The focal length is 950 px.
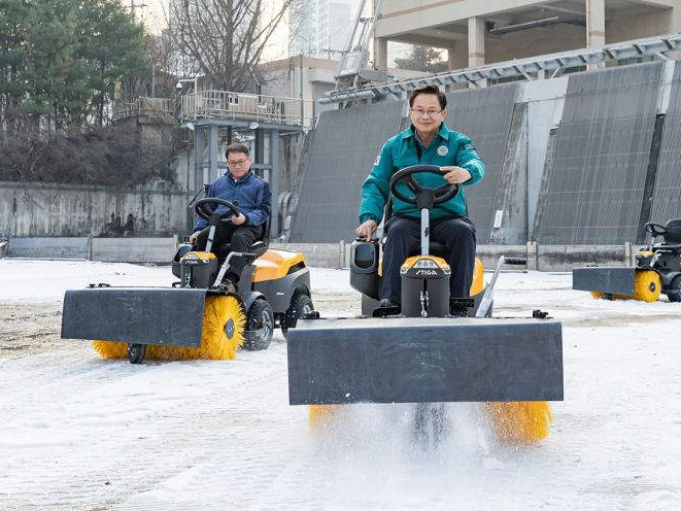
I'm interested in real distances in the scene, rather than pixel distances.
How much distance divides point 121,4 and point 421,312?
4239 centimetres

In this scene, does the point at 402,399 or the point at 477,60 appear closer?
the point at 402,399

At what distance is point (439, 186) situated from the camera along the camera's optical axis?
15.7 feet

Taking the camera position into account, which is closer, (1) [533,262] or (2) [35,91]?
(1) [533,262]

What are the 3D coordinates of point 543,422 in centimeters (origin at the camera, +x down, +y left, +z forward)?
(78, -95, 443)

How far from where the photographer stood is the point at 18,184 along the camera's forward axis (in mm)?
36532

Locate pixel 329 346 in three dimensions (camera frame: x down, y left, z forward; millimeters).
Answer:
(371, 46, 3872)

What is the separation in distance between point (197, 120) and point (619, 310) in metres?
24.1

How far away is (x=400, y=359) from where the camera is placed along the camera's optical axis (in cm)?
380

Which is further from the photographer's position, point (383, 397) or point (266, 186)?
point (266, 186)

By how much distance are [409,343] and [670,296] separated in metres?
12.4

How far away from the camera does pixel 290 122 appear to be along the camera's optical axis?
122 feet

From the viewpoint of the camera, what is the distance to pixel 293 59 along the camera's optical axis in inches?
1987

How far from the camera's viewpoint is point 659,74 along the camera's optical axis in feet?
91.8

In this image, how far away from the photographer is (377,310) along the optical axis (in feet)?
15.0

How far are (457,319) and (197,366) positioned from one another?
346 cm

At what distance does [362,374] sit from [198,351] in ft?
12.5

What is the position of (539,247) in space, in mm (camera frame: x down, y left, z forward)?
(-208, -5372, 25647)

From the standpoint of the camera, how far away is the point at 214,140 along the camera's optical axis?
115 feet

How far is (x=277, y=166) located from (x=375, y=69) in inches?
256

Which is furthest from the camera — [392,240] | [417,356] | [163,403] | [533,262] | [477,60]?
[477,60]

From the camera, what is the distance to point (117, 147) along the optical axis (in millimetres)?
41481

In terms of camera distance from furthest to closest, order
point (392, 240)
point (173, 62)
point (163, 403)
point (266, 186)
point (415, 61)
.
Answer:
point (415, 61) > point (173, 62) > point (266, 186) > point (163, 403) > point (392, 240)
